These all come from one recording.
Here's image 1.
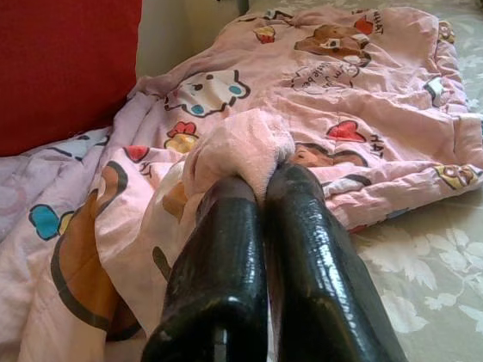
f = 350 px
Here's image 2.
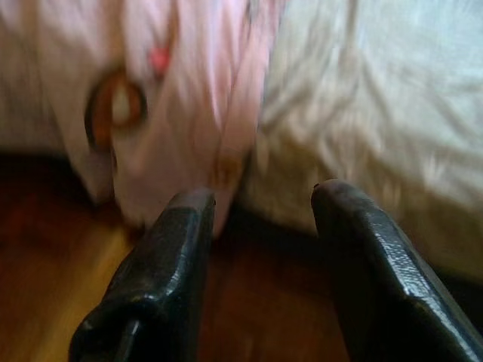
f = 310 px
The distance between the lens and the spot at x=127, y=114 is 47.9 cm.
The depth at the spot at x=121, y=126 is 49.4 cm.
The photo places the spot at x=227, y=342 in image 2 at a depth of 80.4 cm.
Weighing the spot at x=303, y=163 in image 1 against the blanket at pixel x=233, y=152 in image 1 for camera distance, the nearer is the blanket at pixel x=233, y=152 in image 1.
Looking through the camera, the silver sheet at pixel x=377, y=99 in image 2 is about 54.3 cm away.
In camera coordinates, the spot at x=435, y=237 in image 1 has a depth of 46.0 cm.
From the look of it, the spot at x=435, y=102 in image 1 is 64.7 cm from the camera.
